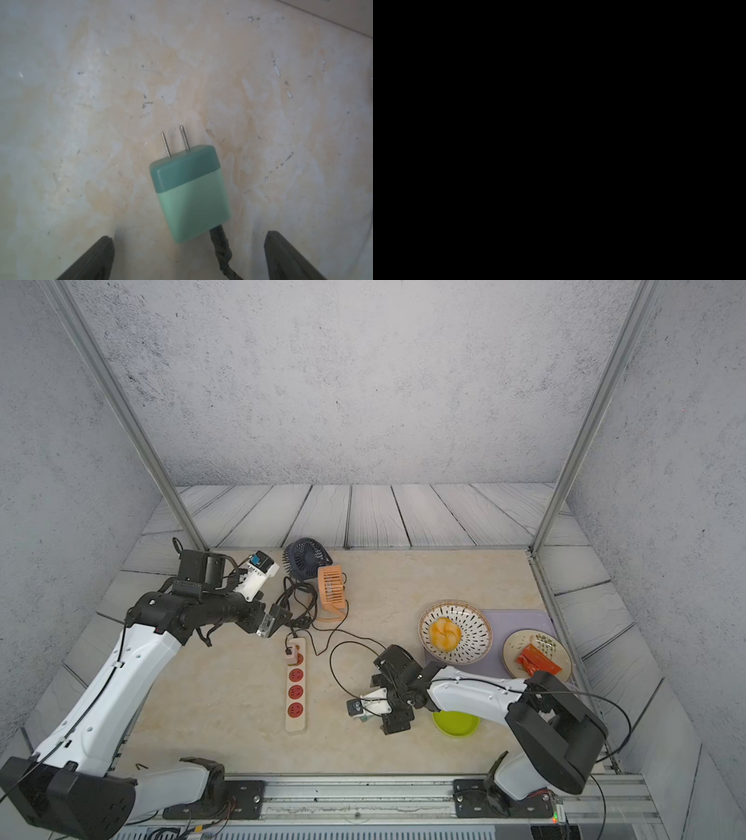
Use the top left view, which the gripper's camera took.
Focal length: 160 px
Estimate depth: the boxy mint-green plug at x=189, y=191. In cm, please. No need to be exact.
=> I'd estimate 8 cm.
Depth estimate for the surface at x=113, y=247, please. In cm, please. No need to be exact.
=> 9 cm or so.
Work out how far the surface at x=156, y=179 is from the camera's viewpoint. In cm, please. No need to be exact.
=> It's 8 cm away.
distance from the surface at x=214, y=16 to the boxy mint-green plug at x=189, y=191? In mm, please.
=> That's roughly 120 mm.
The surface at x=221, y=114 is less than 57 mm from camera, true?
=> No.
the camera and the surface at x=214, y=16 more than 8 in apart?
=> No.
